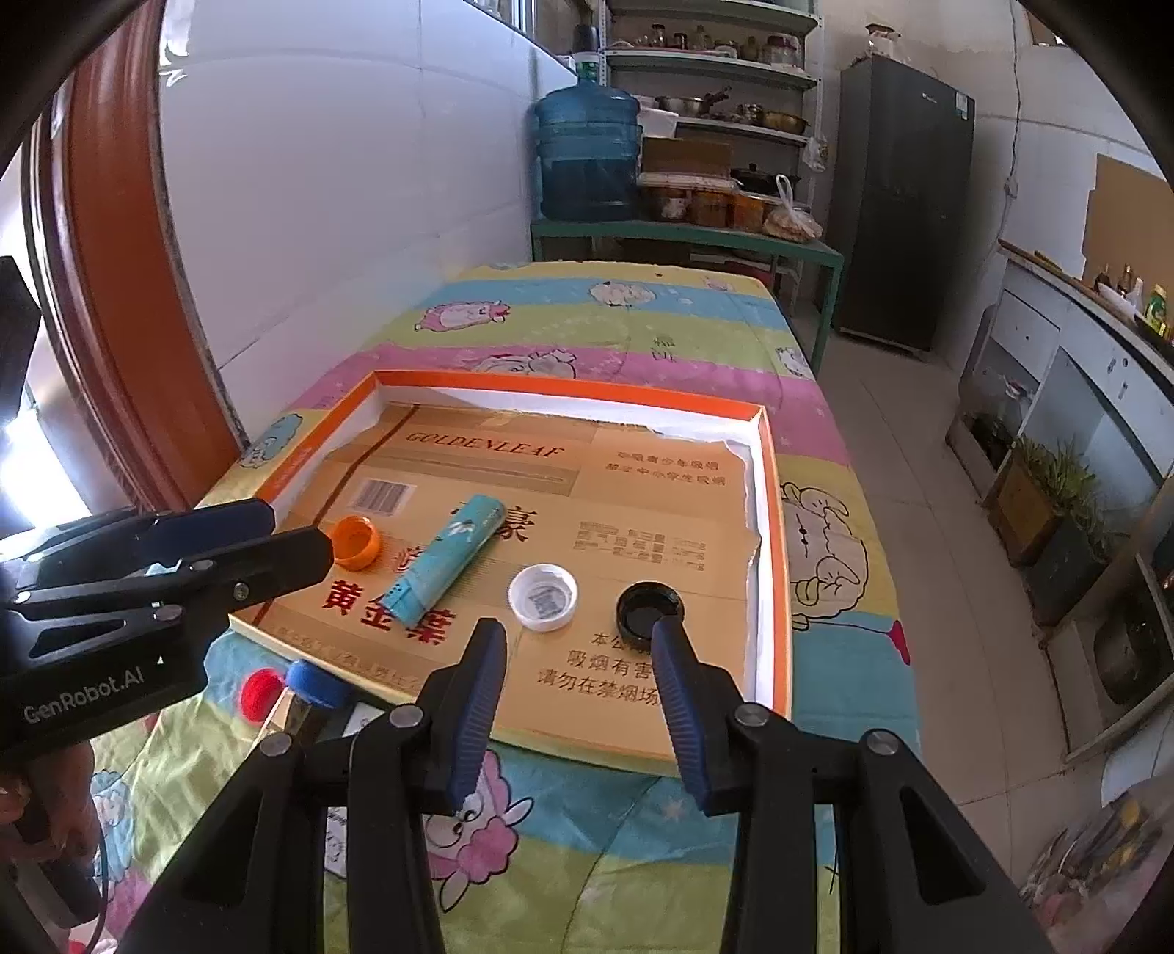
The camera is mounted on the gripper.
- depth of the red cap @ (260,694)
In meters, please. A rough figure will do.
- I'd estimate 0.16 m.
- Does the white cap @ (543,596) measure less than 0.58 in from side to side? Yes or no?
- no
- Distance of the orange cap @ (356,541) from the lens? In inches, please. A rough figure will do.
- The orange cap @ (356,541) sits about 9 in away.
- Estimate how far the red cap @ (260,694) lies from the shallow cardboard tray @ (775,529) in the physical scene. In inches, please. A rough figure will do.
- About 11 in apart.
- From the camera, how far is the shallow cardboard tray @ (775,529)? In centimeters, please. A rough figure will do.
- About 21 cm.
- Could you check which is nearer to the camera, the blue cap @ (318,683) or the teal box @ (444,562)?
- The blue cap is closer to the camera.
